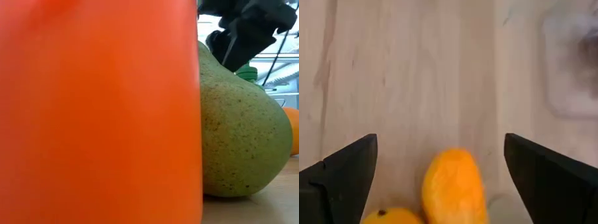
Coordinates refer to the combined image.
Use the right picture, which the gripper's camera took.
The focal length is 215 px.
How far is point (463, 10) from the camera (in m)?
0.259
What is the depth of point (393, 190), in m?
0.213
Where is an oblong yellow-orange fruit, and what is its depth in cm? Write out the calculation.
Location: (454, 183)
Edges: (422, 186), (483, 186)
Apparent size = 483 - 422 = 61 px
Real size ≈ 5.4 cm
Depth = focal length · real size / apparent size = 215 · 5.4 / 61 = 19.0 cm
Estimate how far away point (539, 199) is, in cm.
7.9
